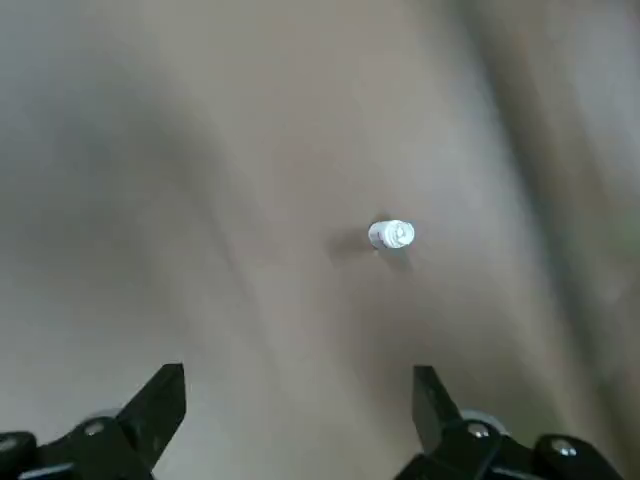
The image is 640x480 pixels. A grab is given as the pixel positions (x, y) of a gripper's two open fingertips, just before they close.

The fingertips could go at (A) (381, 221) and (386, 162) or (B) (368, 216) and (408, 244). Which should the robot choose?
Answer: B

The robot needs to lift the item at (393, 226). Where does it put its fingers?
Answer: [[385, 213], [388, 256]]

